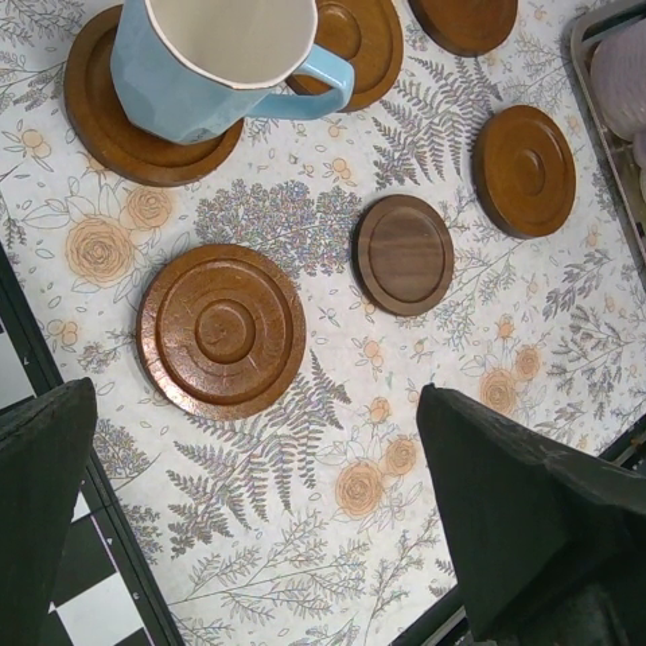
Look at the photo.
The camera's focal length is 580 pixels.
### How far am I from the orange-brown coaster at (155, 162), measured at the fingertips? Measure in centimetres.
23.7 cm.

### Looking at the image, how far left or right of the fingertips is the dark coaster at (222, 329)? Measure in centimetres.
Left by 2.6 cm.

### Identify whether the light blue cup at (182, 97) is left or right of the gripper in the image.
Left.

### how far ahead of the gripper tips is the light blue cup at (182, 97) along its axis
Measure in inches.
6.8 in.

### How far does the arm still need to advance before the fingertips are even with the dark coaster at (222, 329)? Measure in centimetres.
15.2 cm.

